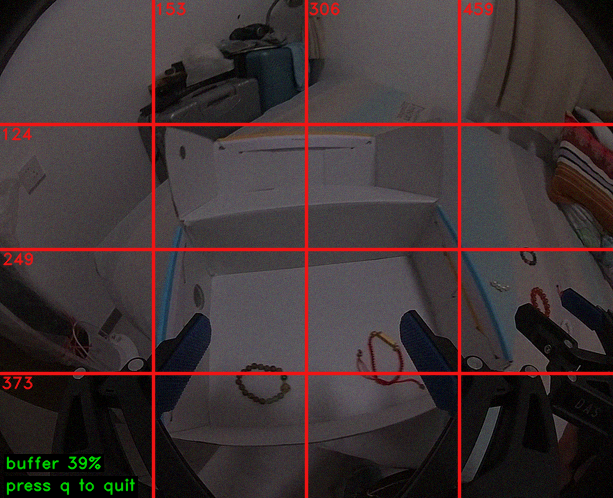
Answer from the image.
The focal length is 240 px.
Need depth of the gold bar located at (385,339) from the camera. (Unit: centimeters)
28cm
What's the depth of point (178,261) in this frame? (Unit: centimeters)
23cm
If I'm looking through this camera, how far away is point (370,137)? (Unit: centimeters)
46cm
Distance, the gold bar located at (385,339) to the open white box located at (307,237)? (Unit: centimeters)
17cm
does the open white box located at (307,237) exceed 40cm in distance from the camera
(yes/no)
no
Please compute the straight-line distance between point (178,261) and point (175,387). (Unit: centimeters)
19cm
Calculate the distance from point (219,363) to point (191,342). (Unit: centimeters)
22cm
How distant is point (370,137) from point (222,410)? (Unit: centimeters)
56cm
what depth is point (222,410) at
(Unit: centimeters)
23cm
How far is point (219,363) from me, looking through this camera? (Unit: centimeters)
27cm
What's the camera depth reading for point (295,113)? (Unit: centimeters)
70cm
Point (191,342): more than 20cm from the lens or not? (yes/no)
no
